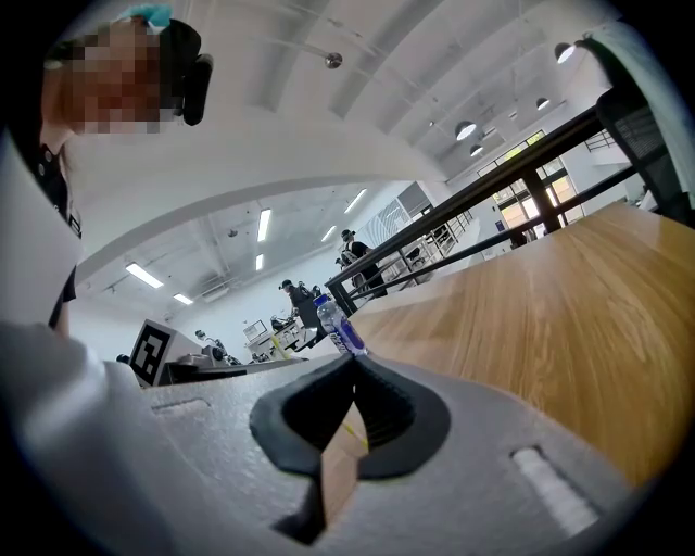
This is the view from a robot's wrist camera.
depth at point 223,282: 178 inches
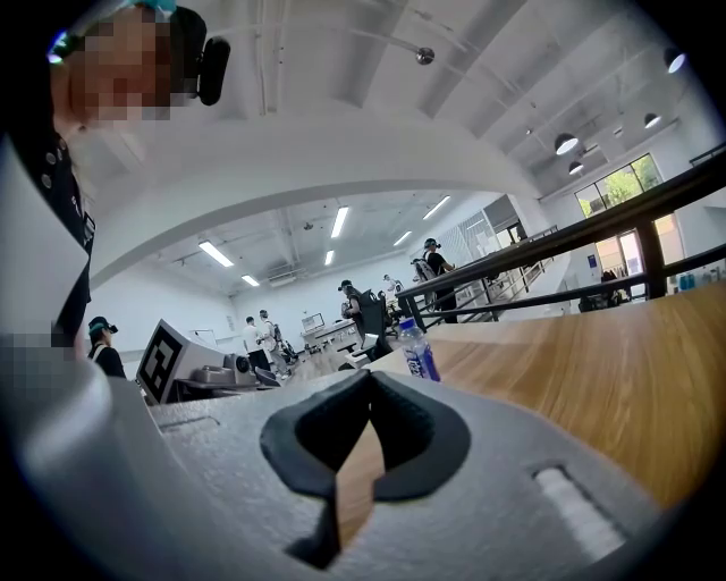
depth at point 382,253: 241 inches
